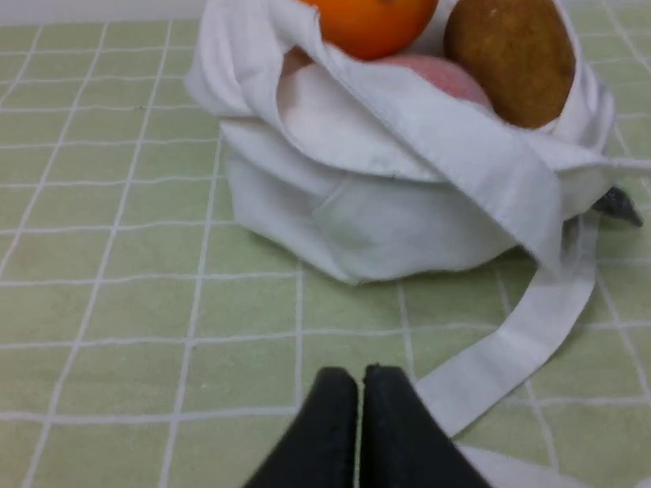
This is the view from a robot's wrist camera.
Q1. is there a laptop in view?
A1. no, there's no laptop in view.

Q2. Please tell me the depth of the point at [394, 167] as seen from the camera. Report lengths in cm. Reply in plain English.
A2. It's 24.3 centimeters away.

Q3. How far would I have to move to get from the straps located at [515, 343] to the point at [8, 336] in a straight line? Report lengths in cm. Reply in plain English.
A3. 22.0 centimeters

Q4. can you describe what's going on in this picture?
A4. a white cloth bag sits on a pale green surface marked with a grid of white lines. some round things that look like fruit, including an orange one and a brownish one, are showing at the top. the dark tips of a gripper poke in from the bottom edge.

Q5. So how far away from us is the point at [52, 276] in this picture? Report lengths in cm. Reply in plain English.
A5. Its depth is about 34.5 centimeters.

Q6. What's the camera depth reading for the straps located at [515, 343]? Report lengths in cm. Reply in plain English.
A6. It's about 30.5 centimeters away.

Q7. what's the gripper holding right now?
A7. nothing, it looks empty

